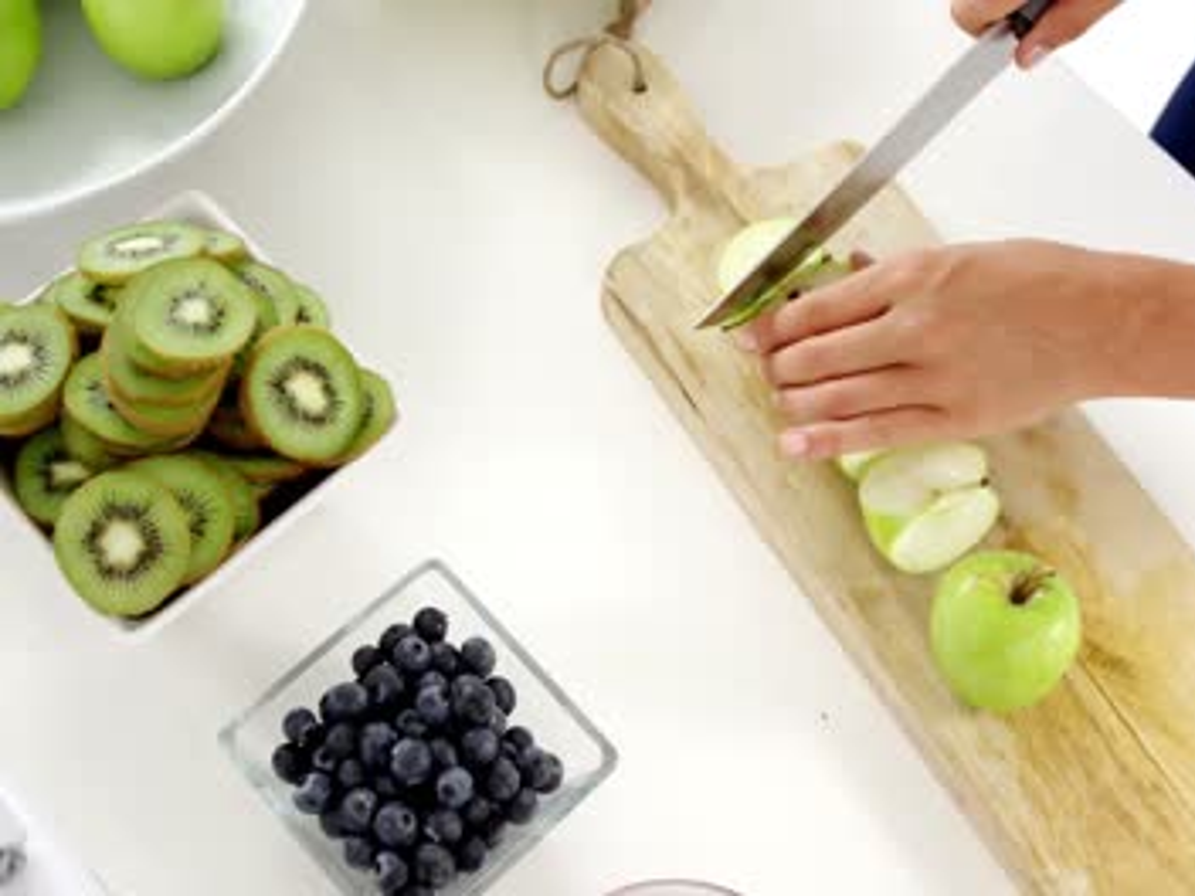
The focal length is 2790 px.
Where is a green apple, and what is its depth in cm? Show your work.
Location: (1003, 629)
Edge pixels: (999, 711), (1009, 551)
Apparent size = sqrt((1009 - 999)**2 + (711 - 551)**2) = 160 px
Real size ~ 7.0 cm
Distance from the camera = focal length * real size / apparent size = 2790 * 7.0 / 160 = 122.1 cm
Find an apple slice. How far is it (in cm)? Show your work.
Location: (928, 504)
Edge pixels: (874, 537), (986, 470)
Apparent size = sqrt((986 - 874)**2 + (537 - 470)**2) = 131 px
Real size ~ 5.9 cm
Distance from the camera = focal length * real size / apparent size = 2790 * 5.9 / 131 = 125.7 cm
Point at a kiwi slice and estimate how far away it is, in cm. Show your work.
Location: (123, 544)
Edge pixels: (103, 473), (140, 616)
Apparent size = sqrt((140 - 103)**2 + (616 - 473)**2) = 148 px
Real size ~ 6.0 cm
Distance from the camera = focal length * real size / apparent size = 2790 * 6.0 / 148 = 113.1 cm
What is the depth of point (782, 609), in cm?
127.3
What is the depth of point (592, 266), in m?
1.325
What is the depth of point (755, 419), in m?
1.288
